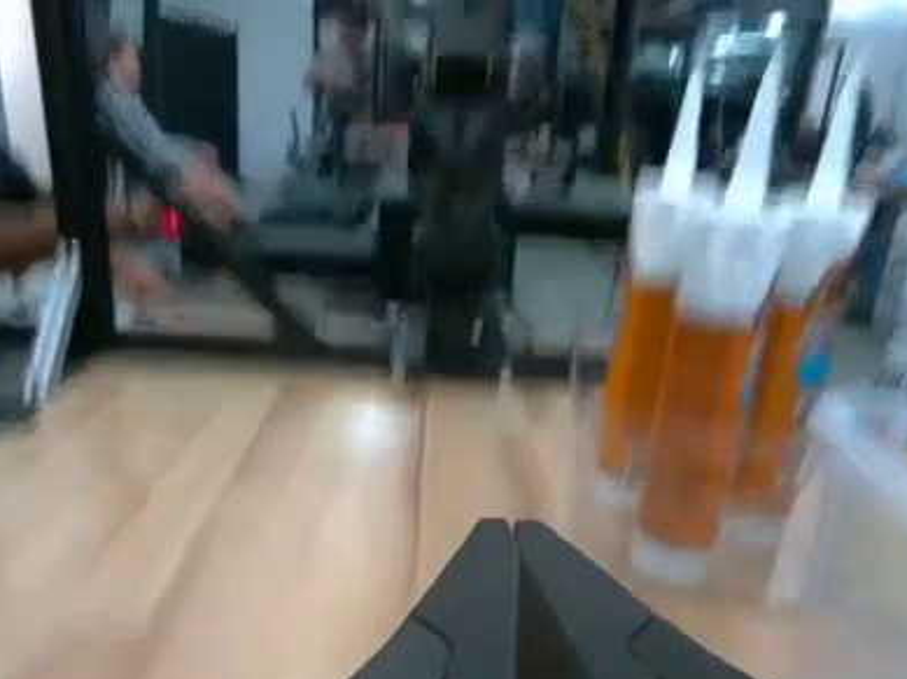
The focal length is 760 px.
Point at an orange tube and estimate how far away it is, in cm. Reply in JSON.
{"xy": [695, 428], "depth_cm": 41.1}
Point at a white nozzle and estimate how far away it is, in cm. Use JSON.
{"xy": [754, 162], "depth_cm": 38.2}
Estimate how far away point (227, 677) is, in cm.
36.0
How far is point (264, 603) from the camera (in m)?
0.41
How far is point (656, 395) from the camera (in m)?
0.46
